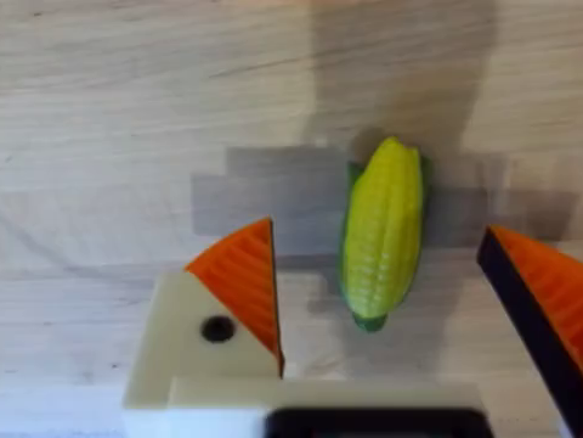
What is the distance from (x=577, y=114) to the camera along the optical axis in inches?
7.55

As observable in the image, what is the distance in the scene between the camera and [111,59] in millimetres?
179

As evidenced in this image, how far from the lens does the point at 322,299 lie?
0.242 metres

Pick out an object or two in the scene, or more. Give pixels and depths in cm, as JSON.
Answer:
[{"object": "vegetable", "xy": [381, 231], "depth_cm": 18.6}]

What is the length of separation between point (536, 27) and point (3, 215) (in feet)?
0.827

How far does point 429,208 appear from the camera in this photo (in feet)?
0.703

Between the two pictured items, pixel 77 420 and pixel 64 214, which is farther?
pixel 77 420

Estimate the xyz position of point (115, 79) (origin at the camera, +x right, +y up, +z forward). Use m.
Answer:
(-0.074, 0.058, 0.183)

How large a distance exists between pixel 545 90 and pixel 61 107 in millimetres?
205

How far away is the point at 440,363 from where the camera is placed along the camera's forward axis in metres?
0.266

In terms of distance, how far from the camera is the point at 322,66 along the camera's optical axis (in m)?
0.181

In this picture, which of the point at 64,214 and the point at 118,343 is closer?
the point at 64,214

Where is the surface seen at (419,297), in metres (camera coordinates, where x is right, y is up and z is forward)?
(0.069, -0.042, 0.241)

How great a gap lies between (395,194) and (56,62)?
149 mm

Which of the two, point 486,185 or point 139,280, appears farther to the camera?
point 139,280

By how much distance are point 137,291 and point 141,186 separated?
6.5cm

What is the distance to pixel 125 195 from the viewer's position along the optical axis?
0.688 ft

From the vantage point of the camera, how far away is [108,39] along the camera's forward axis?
17.5 centimetres
